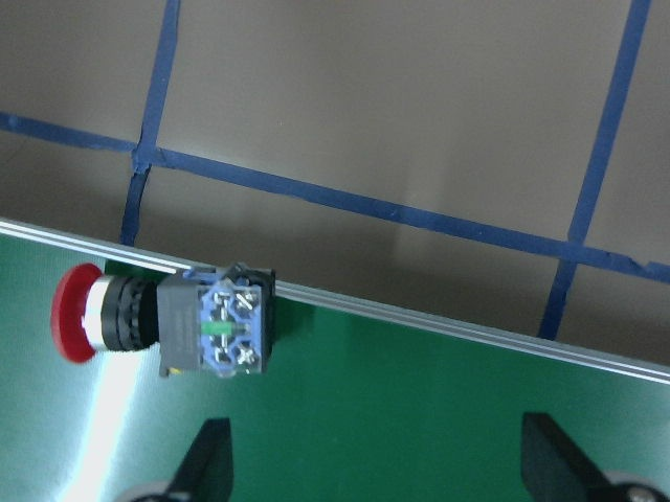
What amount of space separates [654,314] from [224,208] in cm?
24.9

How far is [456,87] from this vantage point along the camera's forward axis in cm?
26.3

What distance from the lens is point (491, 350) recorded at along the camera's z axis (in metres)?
0.21

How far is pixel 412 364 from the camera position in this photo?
210 mm

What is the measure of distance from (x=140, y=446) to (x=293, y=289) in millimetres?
101

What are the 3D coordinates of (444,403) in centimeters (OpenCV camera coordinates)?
(4.7, 6.6, 21.2)

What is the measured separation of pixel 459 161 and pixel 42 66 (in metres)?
0.24

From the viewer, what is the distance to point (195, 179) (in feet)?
0.91

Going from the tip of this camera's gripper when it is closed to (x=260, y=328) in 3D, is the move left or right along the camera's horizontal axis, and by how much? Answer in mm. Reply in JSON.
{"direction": "left", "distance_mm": 41}

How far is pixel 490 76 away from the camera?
0.26m

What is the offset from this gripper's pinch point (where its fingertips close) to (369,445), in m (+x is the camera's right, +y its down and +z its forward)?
(0.002, 0.028, 0.056)

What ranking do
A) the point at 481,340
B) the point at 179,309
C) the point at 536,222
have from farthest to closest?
the point at 536,222 > the point at 481,340 > the point at 179,309

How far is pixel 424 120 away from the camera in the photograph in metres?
0.27

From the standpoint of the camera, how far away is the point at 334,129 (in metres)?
0.27

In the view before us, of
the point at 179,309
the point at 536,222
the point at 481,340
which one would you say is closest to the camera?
the point at 179,309

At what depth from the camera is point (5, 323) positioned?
217 mm

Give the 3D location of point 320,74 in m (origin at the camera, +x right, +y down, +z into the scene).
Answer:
(-0.009, -0.097, 0.266)

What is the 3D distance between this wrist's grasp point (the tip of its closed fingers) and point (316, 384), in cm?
5.8

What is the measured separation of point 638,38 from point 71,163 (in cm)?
31.8

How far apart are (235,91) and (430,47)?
10.9cm

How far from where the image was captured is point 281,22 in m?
0.27

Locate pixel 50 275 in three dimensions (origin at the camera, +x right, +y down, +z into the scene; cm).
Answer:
(-12.6, 1.1, 21.3)

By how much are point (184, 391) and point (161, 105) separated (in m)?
0.16

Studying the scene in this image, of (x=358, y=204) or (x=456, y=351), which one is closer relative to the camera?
(x=456, y=351)

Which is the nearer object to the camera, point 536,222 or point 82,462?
point 82,462

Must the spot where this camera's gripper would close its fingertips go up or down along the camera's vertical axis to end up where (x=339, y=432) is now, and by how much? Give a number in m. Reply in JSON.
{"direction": "down", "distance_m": 0.023}
